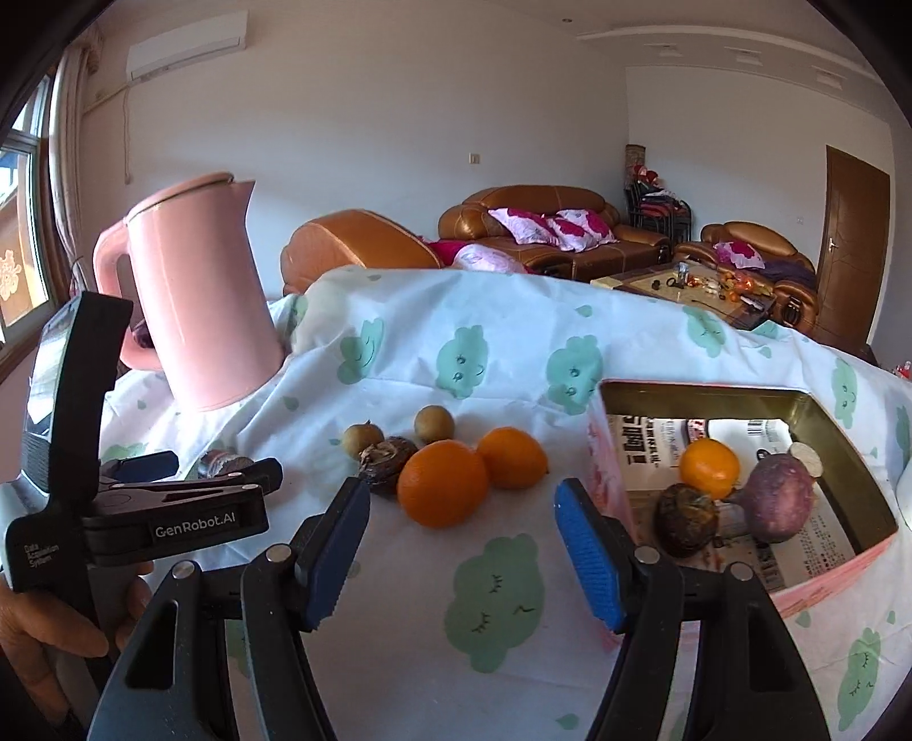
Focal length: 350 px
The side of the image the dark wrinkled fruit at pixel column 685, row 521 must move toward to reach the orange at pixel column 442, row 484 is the left.
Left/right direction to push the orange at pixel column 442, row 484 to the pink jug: left.
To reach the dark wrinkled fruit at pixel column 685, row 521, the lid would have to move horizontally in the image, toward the right.
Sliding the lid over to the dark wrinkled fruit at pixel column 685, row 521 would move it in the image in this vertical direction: down.
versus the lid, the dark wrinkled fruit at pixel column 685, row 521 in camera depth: closer
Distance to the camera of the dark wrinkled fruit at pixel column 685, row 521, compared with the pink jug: closer.
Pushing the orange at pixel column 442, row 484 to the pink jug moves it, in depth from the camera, farther
